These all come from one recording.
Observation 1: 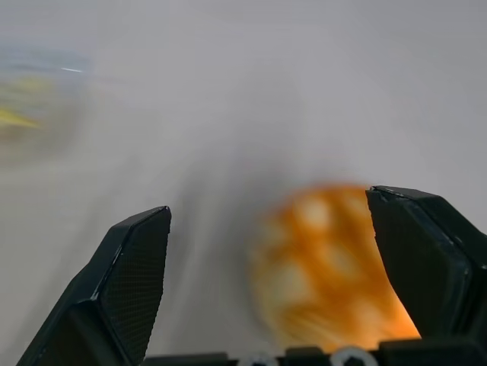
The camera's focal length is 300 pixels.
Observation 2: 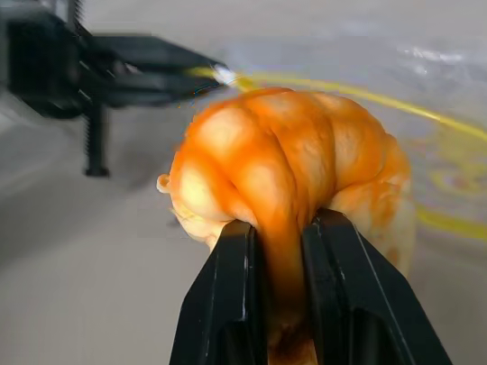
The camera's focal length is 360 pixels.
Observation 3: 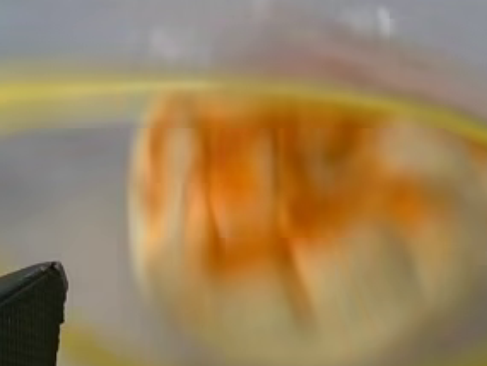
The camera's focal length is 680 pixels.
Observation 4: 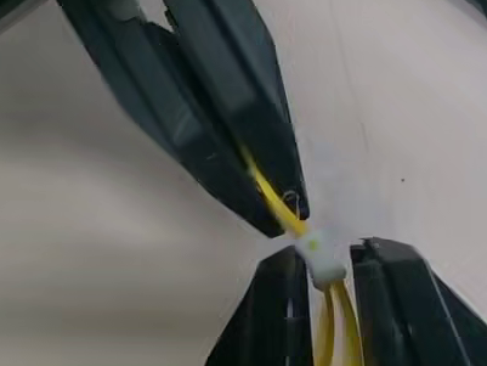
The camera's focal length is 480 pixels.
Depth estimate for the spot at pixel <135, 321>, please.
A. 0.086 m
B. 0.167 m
B
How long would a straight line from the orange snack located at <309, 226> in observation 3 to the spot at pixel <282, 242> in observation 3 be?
0.008 m.
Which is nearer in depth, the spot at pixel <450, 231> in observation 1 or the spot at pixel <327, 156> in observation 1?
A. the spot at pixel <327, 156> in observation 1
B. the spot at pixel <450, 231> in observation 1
B
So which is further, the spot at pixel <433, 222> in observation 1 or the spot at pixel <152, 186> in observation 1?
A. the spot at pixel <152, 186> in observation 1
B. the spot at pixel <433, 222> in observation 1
A
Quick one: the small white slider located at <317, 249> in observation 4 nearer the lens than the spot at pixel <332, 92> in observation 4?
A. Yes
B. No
A
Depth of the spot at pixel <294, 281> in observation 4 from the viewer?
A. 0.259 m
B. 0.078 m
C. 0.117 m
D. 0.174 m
B
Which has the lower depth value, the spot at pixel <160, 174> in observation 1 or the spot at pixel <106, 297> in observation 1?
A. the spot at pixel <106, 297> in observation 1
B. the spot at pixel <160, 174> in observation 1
A
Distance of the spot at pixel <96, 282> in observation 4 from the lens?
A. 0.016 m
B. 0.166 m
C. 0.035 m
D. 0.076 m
B
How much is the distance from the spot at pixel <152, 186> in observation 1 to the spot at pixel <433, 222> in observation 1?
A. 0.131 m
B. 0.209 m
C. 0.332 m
A
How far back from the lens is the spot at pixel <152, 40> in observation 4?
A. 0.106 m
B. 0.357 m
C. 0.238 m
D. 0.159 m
A
